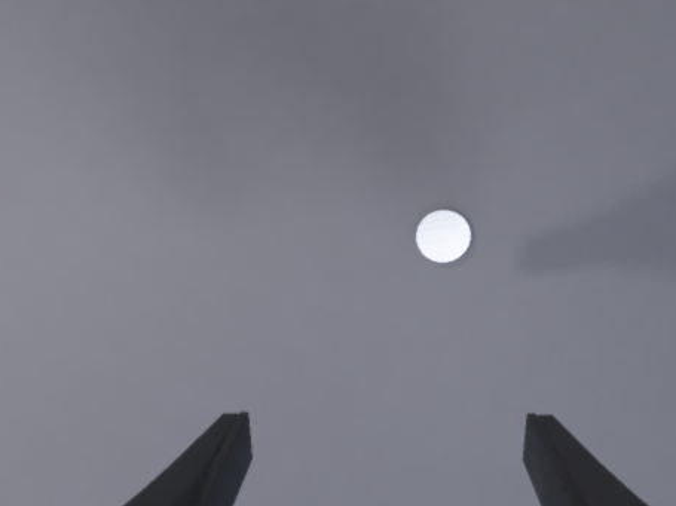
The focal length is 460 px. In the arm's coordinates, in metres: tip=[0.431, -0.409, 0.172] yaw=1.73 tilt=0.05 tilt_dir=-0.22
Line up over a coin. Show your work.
Coin: pixel (443, 235)
Spot straight below the gripper: (392, 291)
Gap right in the picture ~ 0.019 m
Gap up in the picture ~ 0.024 m
Picture right, in the arm's axes = (cos(yaw), sin(yaw)) = (cos(1.73), sin(1.73)) = (-0.159, 0.987)
Picture up, in the arm's axes = (-sin(yaw), cos(yaw)) = (-0.987, -0.159)
Move = gap right * picture right + gap up * picture up = 0.019 * (-0.159, 0.987) + 0.024 * (-0.987, -0.159) = (-0.027, 0.015) m
Target = tip + move = (0.431, -0.409) + (-0.027, 0.015) = (0.404, -0.394) m
Length of the move = sqrt((-0.027)**2 + 0.015**2) = 0.031 m
Lined up before the move (within 0.02 m)? 0.031 >= 0.02, so no
